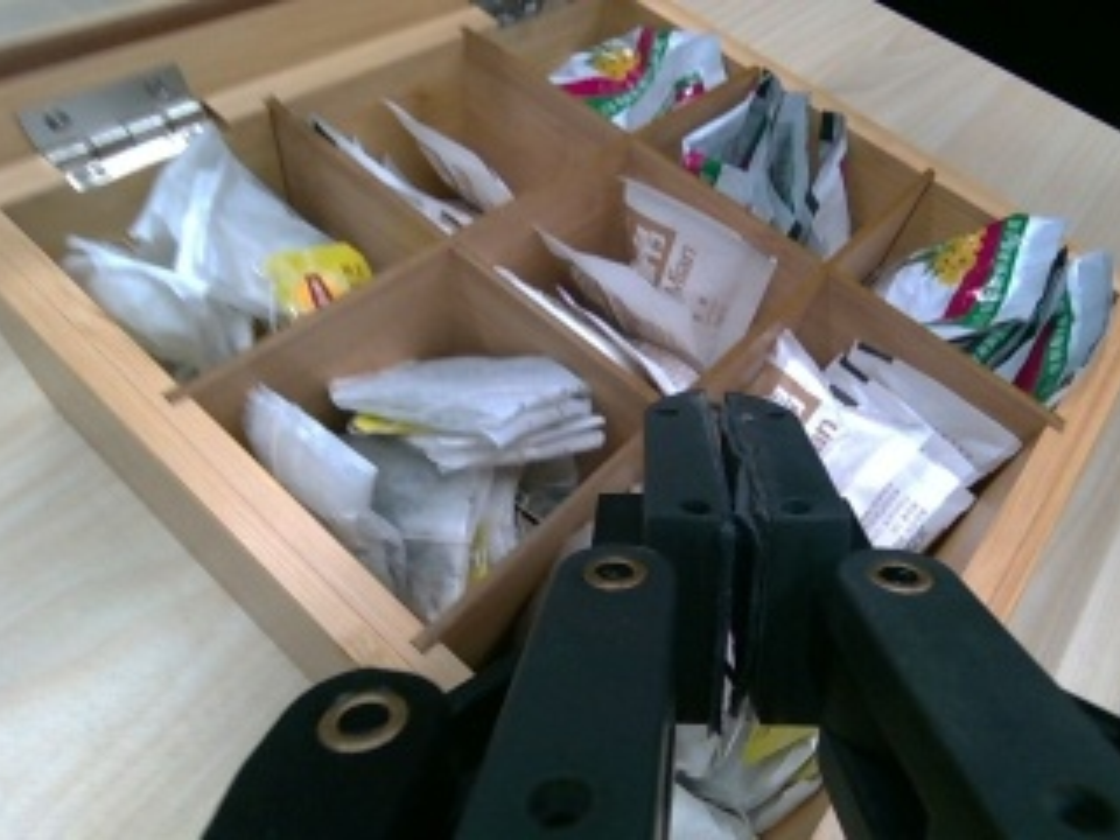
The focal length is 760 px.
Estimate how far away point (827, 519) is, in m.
0.08
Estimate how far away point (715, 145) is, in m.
0.23
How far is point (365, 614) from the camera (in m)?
0.13
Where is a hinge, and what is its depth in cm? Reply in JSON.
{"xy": [106, 131], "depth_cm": 18.2}
